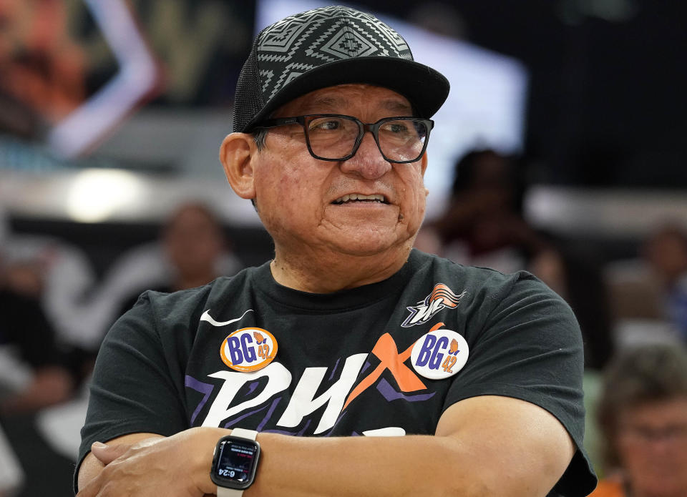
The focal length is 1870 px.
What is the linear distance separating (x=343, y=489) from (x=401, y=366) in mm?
334

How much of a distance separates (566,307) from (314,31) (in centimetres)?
55

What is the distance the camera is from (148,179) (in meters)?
11.4

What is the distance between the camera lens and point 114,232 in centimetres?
1032

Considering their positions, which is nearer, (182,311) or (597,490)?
(182,311)

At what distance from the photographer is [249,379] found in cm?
273

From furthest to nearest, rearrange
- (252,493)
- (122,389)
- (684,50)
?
(684,50), (122,389), (252,493)

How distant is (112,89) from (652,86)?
12.3 ft

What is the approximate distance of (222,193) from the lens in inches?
444

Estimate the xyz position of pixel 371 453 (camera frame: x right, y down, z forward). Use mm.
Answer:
(35, 258, 2355)

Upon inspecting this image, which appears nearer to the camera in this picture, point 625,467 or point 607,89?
point 625,467

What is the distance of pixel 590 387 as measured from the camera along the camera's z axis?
5902 mm

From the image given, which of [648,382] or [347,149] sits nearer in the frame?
[347,149]

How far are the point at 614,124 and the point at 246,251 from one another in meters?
3.55

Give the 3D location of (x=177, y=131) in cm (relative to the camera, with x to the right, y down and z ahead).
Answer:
(-102, -72, 1151)

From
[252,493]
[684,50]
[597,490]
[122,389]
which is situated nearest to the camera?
[252,493]

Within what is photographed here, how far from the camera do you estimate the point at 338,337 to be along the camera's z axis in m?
2.75

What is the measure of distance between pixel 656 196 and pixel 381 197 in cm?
966

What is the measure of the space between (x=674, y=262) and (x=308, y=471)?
750 centimetres

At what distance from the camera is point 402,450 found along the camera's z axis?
2.36 m

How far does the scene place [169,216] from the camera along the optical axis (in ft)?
34.1

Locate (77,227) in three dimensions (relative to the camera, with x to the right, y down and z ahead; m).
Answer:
(-1.47, -0.12, 10.37)

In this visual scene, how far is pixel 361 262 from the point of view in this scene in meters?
2.82
